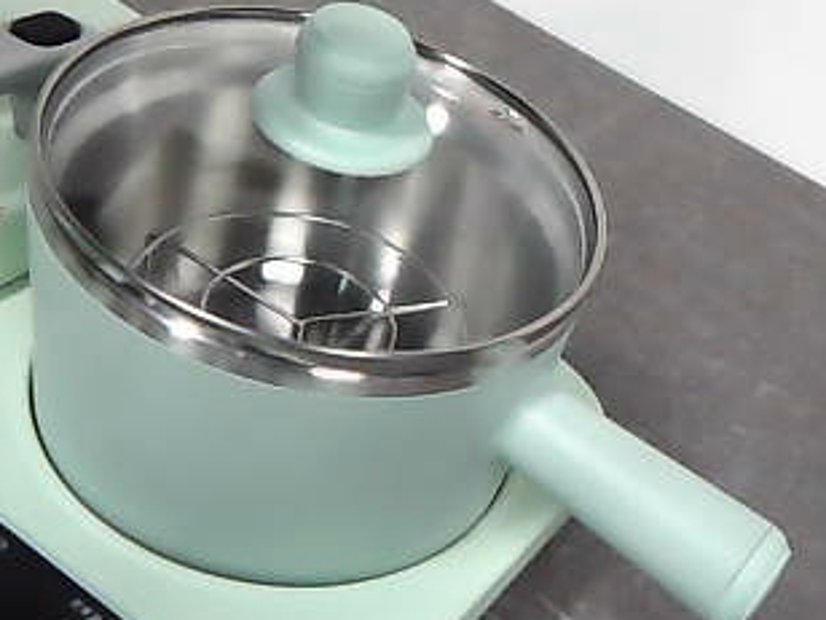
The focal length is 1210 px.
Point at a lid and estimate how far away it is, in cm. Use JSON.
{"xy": [296, 245], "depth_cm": 38.6}
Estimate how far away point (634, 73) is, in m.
0.74
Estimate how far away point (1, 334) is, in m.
0.38
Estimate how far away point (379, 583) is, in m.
0.35
